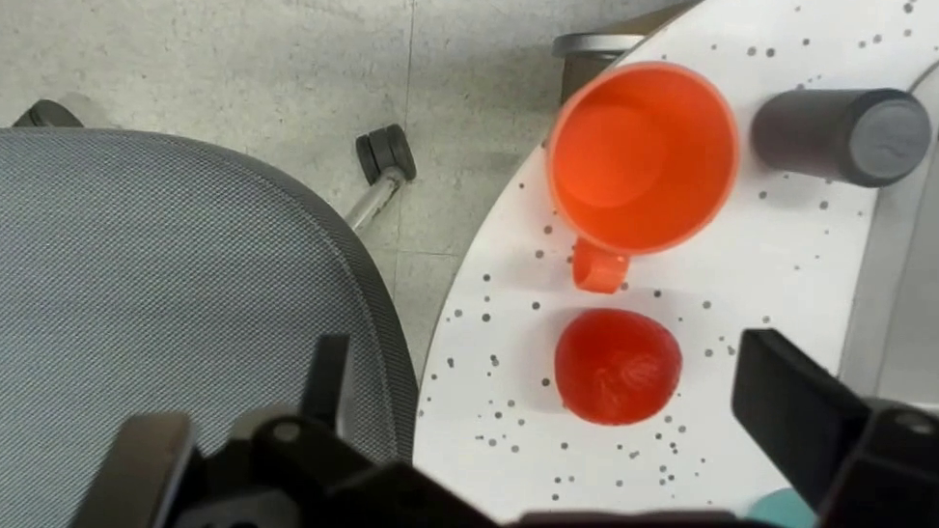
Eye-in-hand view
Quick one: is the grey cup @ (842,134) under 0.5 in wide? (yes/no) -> No.
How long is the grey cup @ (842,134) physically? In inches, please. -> 2.2
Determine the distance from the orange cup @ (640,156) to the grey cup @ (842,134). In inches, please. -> 2.6
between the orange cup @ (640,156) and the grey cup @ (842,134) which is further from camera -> orange cup
